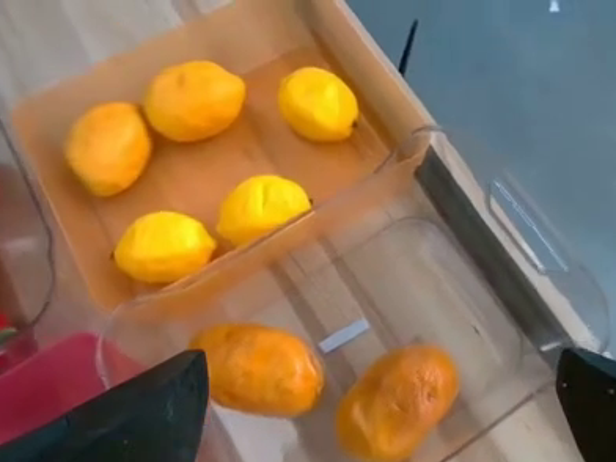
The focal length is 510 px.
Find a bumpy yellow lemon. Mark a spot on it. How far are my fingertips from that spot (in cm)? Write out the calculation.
Where the fingertips would meet: pixel (396, 370), depth ≈ 10.9 cm
Bumpy yellow lemon: pixel (195, 96), depth ≈ 38.6 cm
Forward = object depth - fingertip depth = 38.6 - 10.9 = 27.7 cm
Right of the fingertips ≈ -12.5 cm
Down from the fingertips ≈ -16.0 cm
Straight-line distance = √(forward² + right² + down²) = √(27.7² + (-12.5)² + (-16.0)²) = 34.3 cm
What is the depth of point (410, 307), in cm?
38.9
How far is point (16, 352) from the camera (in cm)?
35.4
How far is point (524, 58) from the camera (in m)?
1.502
